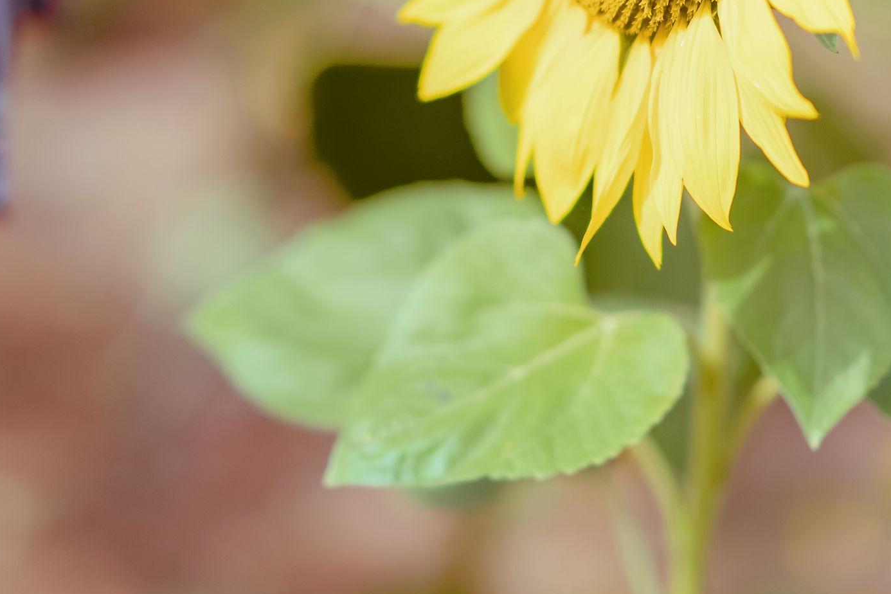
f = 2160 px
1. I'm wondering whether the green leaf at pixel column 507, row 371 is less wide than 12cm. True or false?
true
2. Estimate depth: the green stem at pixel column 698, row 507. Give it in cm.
approximately 82.4cm
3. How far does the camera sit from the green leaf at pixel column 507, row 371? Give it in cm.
approximately 75.6cm
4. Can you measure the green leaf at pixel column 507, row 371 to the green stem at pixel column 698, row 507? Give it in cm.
approximately 12.0cm
